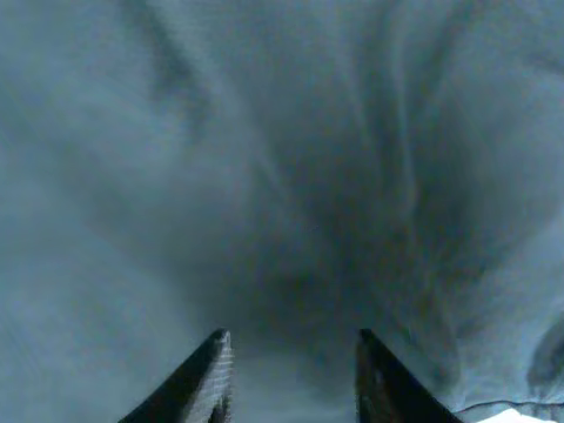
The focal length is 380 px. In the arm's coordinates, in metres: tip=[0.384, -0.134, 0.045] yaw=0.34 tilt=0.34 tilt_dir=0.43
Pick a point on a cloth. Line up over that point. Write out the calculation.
Cloth: at (289, 170)
Where the gripper would land: (244, 241)
Gap right in the picture ≈ 0.018 m
Gap up in the picture ≈ 0.026 m
Picture right, in the arm's axes = (cos(yaw), sin(yaw)) = (cos(0.34), sin(0.34)) = (0.943, 0.333)
Picture up, in the arm's axes = (-sin(yaw), cos(yaw)) = (-0.333, 0.943)
Move = gap right × picture right + gap up × picture up = 0.018 × (0.943, 0.333) + 0.026 × (-0.333, 0.943) = (0.008, 0.031) m
Goal = tip + move = (0.384, -0.134) + (0.008, 0.031) = (0.392, -0.103) m
Length of the move = √(0.008² + 0.031²) = 0.032 m
Lined up already (within 0.02 m)? 0.032 ≥ 0.02, so no
